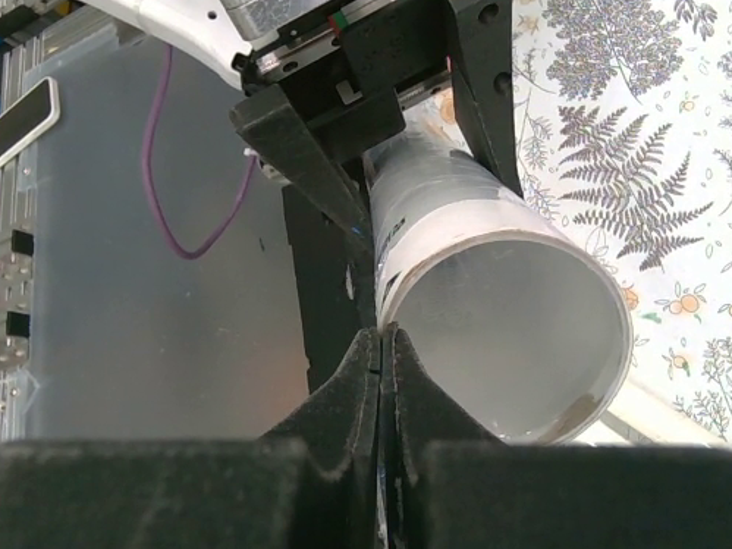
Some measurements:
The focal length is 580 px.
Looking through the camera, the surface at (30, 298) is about 73.3 cm away.
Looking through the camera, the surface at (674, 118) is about 43.8 cm away.
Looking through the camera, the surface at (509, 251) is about 17.7 cm away.
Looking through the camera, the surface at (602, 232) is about 44.3 cm away.
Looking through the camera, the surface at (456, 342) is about 18.7 cm away.
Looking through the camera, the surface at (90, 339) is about 66.9 cm away.
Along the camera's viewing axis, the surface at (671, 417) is 36.6 cm out.
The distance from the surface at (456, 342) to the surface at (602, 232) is 30.5 cm.
